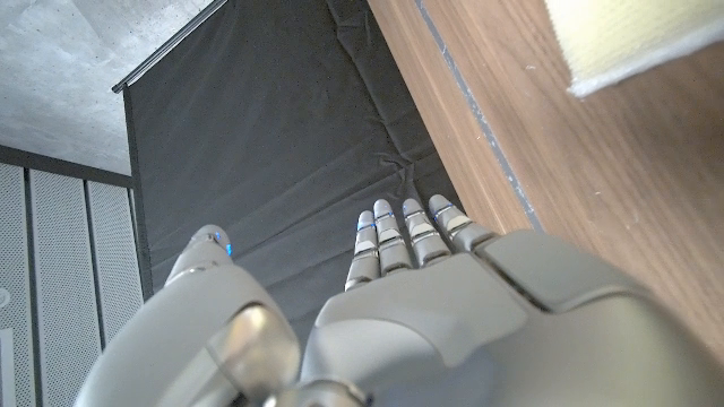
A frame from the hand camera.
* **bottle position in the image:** not in frame
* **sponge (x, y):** <645, 41>
